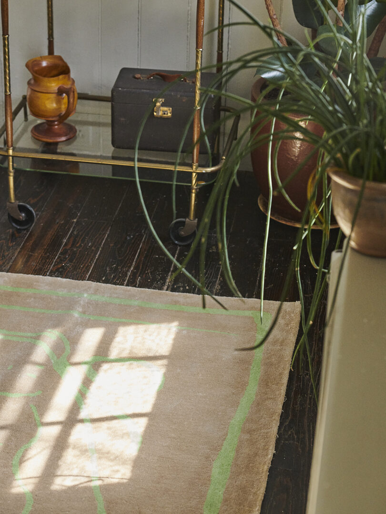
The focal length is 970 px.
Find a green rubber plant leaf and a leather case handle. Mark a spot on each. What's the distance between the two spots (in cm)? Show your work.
Green rubber plant leaf: at (280, 68), depth ≈ 238.5 cm
Leather case handle: at (163, 77), depth ≈ 254.2 cm
Offset in the image plane ≈ 29.3 cm
Depth offset = 254.2 - 238.5 = 15.7 cm
Straight-line distance = sqrt(offset in the image plane^2 + depth offset^2) = sqrt(29.3^2 + 15.7^2) = 33.2 cm
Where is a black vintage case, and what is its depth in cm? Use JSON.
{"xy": [162, 126], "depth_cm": 252.0}
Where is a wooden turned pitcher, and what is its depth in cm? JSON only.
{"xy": [51, 98], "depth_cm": 254.3}
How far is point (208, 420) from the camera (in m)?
2.04
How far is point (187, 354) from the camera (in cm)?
219.4
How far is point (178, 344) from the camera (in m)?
2.22
